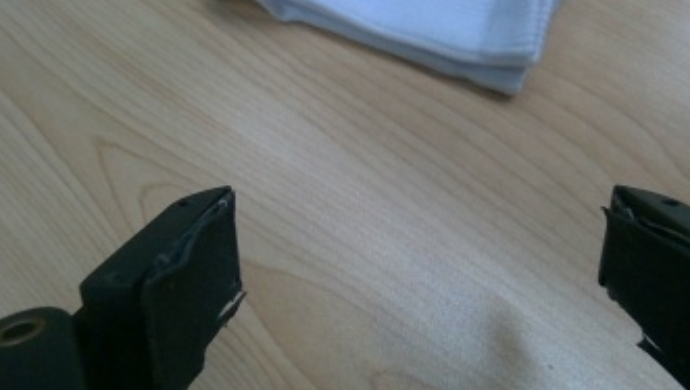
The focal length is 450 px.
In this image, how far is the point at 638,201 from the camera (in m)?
0.082

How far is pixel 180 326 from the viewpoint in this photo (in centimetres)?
7.3

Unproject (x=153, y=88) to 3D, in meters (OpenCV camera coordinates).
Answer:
(-0.075, -0.042, 0.184)

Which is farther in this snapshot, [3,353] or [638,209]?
[638,209]

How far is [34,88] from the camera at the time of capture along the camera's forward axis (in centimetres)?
18.8

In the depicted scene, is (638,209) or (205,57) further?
(205,57)

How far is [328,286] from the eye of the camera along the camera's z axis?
0.472 ft

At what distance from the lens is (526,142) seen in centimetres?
16.2

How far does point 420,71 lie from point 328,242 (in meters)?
0.079

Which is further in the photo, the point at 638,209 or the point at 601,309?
the point at 601,309

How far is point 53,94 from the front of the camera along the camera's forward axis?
0.186 meters

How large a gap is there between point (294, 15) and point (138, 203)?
0.096 meters

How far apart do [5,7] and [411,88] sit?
0.185 m

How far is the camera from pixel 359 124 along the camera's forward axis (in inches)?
6.70

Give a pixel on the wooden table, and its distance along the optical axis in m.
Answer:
(409,247), 0.148 m

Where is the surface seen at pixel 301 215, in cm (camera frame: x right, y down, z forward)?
(-1.4, 0.7, 15.5)

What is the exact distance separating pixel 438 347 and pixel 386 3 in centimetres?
13.4

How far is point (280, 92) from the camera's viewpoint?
0.179 meters
